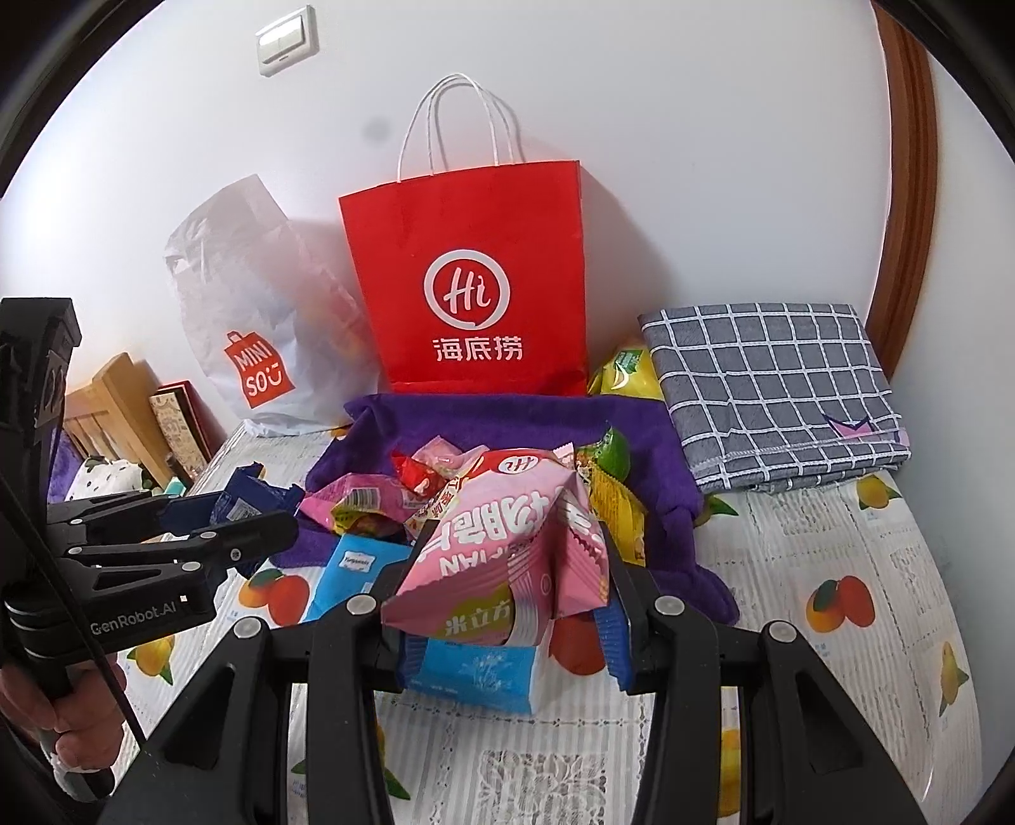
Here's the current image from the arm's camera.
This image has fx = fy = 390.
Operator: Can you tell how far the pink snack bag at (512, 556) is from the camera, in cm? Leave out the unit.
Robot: 8.4
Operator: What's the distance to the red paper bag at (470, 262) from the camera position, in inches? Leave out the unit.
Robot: 13.2
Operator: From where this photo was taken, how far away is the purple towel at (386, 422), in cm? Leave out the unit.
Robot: 43.5
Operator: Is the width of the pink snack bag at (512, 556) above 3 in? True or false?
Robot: False.
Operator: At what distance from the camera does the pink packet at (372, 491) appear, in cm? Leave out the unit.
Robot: 28.9
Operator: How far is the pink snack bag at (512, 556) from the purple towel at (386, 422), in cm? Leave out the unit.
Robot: 38.3
